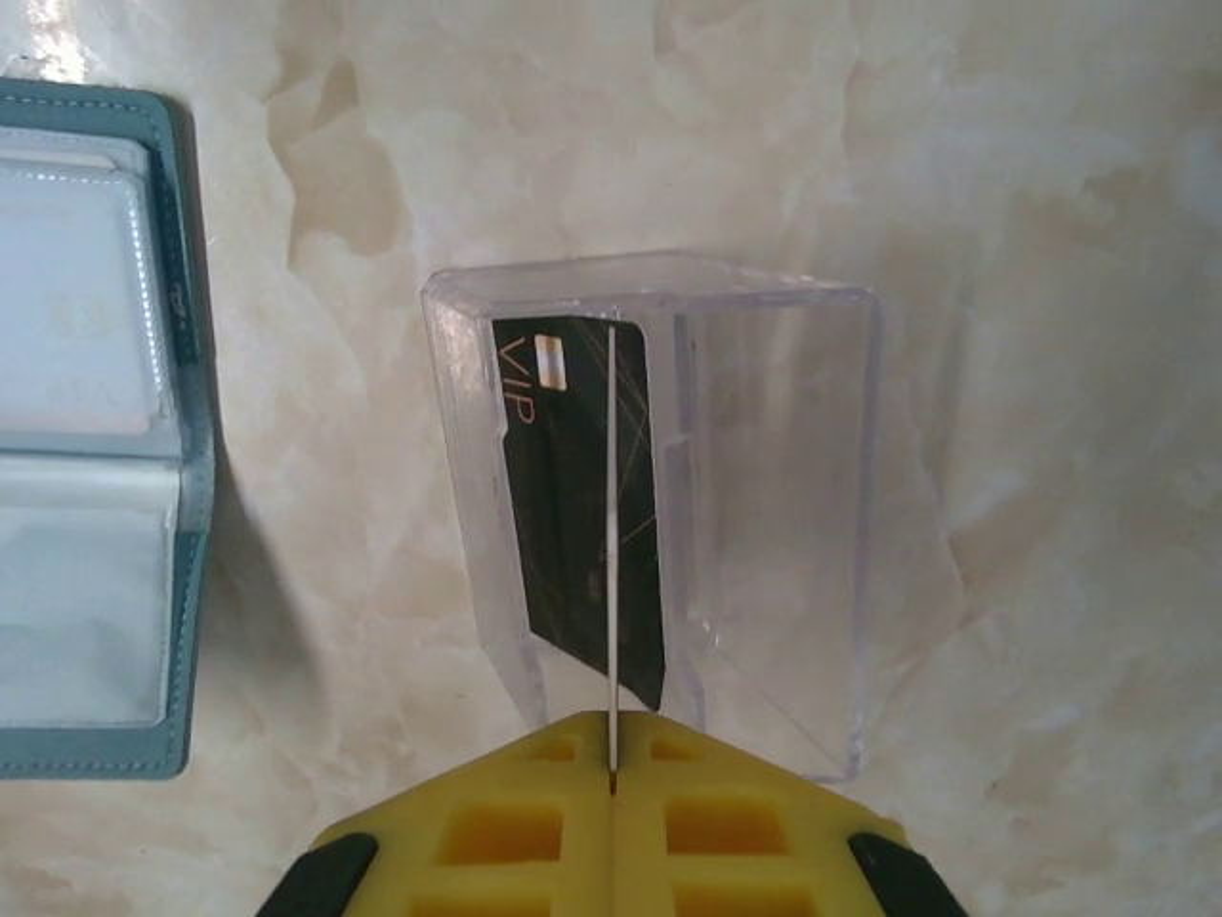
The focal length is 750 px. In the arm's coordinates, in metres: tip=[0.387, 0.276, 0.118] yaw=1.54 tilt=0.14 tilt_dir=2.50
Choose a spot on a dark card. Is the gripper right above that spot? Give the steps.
Dark card: pixel (548, 358)
Where the gripper would land: (577, 468)
Offset right in the picture ≈ -0.006 m
Offset up in the picture ≈ 0.035 m
Picture right, in the arm's axes = (cos(yaw), sin(yaw)) = (cos(1.54), sin(1.54)) = (0.031, 1.000)
Picture up, in the arm's axes = (-sin(yaw), cos(yaw)) = (-1.000, 0.031)
Move = offset right × picture right + offset up × picture up = -0.006 × (0.031, 1.000) + 0.035 × (-1.000, 0.031) = (-0.035, -0.005) m
New position = tip + move = (0.387, 0.276) + (-0.035, -0.005) = (0.352, 0.271) m
Length of the move = √((-0.035)² + (-0.005)²) = 0.035 m
Lined up (within 0.02 m)? 0.035 ≥ 0.02, so no
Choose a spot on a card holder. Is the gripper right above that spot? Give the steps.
Card holder: pixel (107, 459)
Where the gripper would land: (577, 468)
Offset right in the picture ≈ -0.111 m
Offset up in the picture ≈ 0.009 m
Picture right, in the arm's axes = (cos(yaw), sin(yaw)) = (cos(1.54), sin(1.54)) = (0.031, 1.000)
Picture up, in the arm's axes = (-sin(yaw), cos(yaw)) = (-1.000, 0.031)
Move = offset right × picture right + offset up × picture up = -0.111 × (0.031, 1.000) + 0.009 × (-1.000, 0.031) = (-0.012, -0.111) m
New position = tip + move = (0.387, 0.276) + (-0.012, -0.111) = (0.375, 0.165) m
Length of the move = √((-0.012)² + (-0.111)²) = 0.112 m
Lined up (within 0.02 m)? 0.112 ≥ 0.02, so no
